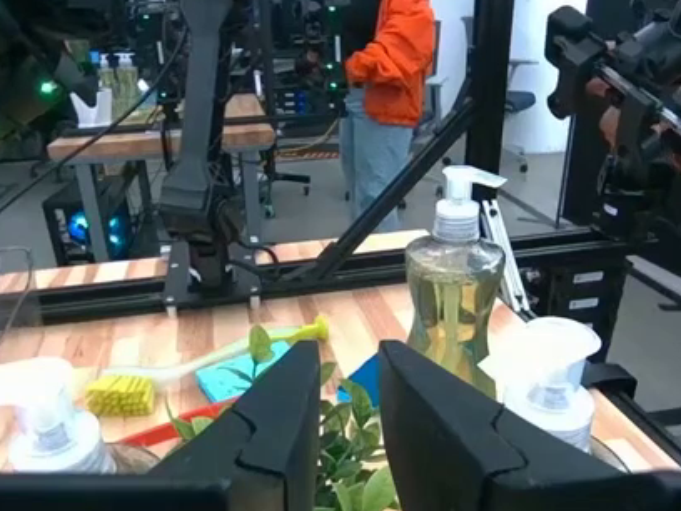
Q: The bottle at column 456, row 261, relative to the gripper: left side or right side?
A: right
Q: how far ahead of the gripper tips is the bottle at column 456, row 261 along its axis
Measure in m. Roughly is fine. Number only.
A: 0.23
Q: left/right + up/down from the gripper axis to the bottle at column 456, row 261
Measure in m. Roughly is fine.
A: right: 0.09 / down: 0.05
